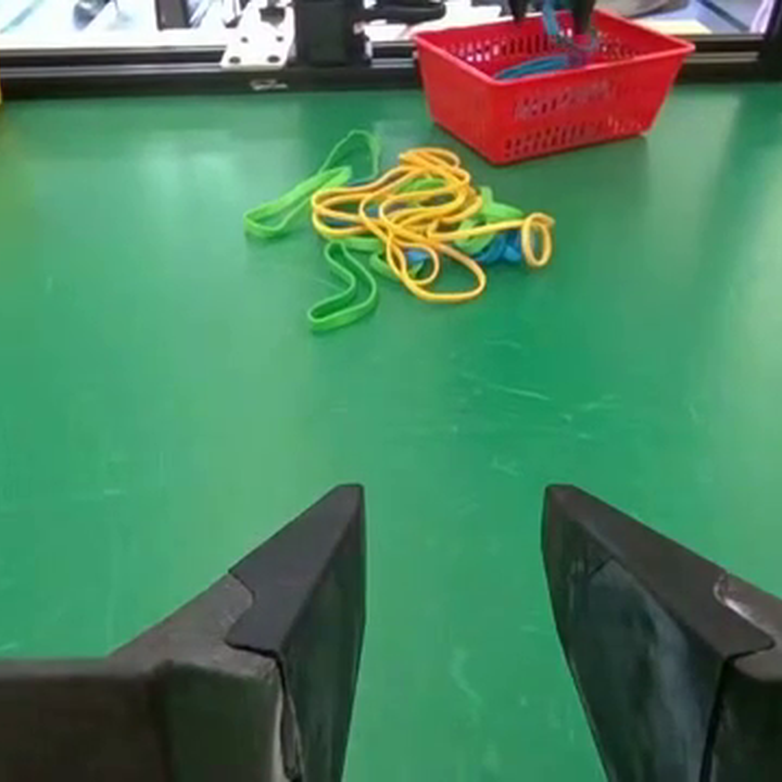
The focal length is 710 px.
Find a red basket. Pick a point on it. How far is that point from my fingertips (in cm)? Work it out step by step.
Where the fingertips would meet: pixel (453, 520), depth ≈ 11.0 cm
Red basket: pixel (539, 116), depth ≈ 42.9 cm
Ahead = object depth - fingertip depth = 42.9 - 11.0 = 31.9 cm
Right of the fingertips ≈ 8.3 cm
Down from the fingertips ≈ -19.1 cm
Total distance = sqrt(ahead^2 + right^2 + down^2) = sqrt(31.9^2 + 8.3^2 + (-19.1)^2) = 38.1 cm
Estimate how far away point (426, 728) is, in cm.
18.8
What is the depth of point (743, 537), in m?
0.23
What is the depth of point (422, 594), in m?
0.22
